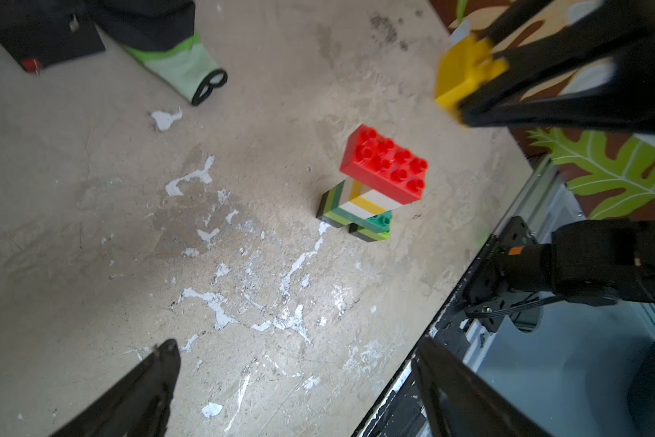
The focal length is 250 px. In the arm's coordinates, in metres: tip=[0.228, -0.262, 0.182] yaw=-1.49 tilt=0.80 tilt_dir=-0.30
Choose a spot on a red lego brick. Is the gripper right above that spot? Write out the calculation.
Red lego brick: at (384, 166)
Spot straight below the gripper: (244, 310)
Gap right in the image ≈ 0.075 m
Gap up in the image ≈ 0.100 m
Image right, in the arm's axes = (cos(yaw), sin(yaw)) = (cos(-1.49), sin(-1.49)) = (0.081, -0.997)
Image up, in the arm's axes = (-sin(yaw), cos(yaw)) = (0.997, 0.081)
Move = gap right × image right + gap up × image up = 0.075 × (0.081, -0.997) + 0.100 × (0.997, 0.081) = (0.106, -0.067) m
New position = tip + move = (0.228, -0.262) + (0.106, -0.067) = (0.334, -0.329) m
Length of the move = √(0.106² + (-0.067)²) = 0.125 m
Lined up (within 0.02 m)? 0.125 ≥ 0.02, so no
